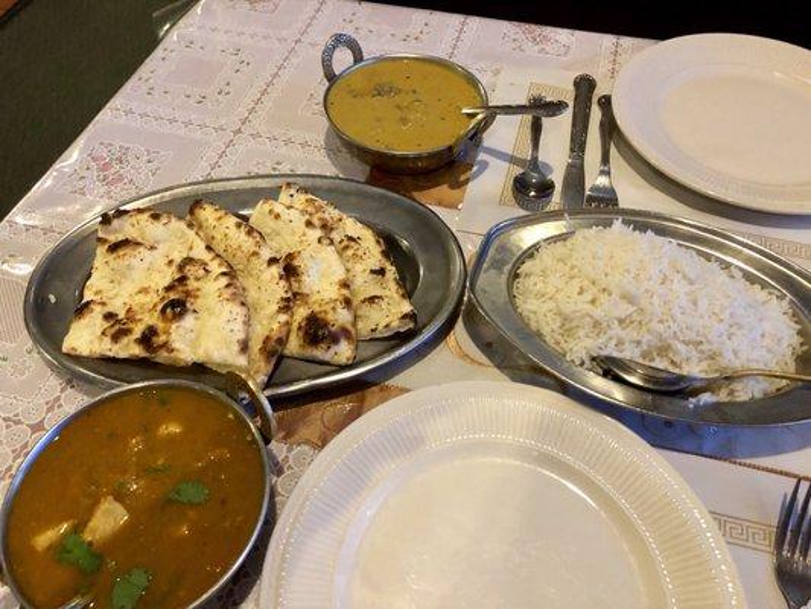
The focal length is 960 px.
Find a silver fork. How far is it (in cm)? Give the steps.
Pixel: (604, 172)
Edges: (601, 206), (607, 95)
Apparent span = √((607 − 601)² + (206 − 95)²) = 111 px
Actual span ≈ 9.0 cm
Depth = focal length × actual span / apparent span = 960 × 9.0 / 111 = 77.8 cm
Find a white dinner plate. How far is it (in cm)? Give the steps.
Pixel: (495, 515)
Edges: (285, 510), (714, 524)
Apparent span = √((714 − 285)² + (524 − 510)²) = 429 px
Actual span ≈ 26.0 cm
Depth = focal length × actual span / apparent span = 960 × 26.0 / 429 = 58.2 cm
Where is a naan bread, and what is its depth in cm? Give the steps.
Pixel: (251, 280)
Edges: (212, 203), (273, 367)
Apparent span = √((273 − 212)² + (367 − 203)²) = 175 px
Actual span ≈ 12.2 cm
Depth = focal length × actual span / apparent span = 960 × 12.2 / 175 = 66.9 cm
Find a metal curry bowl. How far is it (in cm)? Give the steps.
Pixel: (397, 156)
Edges: (321, 60), (460, 153)
Apparent span = √((460 − 321)² + (153 − 60)²) = 167 px
Actual span ≈ 13.2 cm
Depth = focal length × actual span / apparent span = 960 × 13.2 / 167 = 75.9 cm
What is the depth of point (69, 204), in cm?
78.0
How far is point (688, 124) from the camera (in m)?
0.834
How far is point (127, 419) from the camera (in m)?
0.593
